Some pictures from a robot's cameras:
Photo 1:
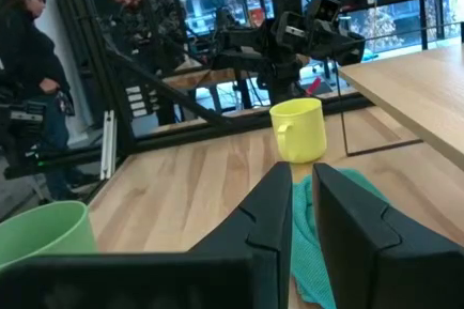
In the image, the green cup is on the left.
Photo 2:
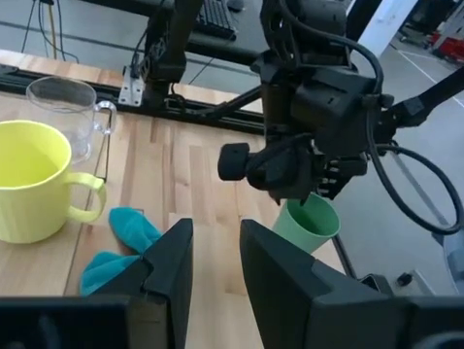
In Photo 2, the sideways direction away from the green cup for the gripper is left.
